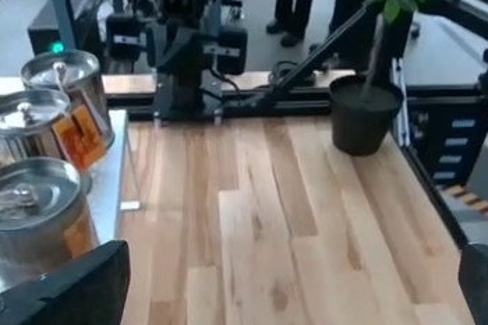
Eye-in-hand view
Is the orange label at x=75, y=127 still farther away than 18 centimeters along the line the tool tip is pointing?
1: No
2: Yes
2
For alignment with the orange label at x=75, y=127, would you move the gripper left or right?
1: left
2: right
1
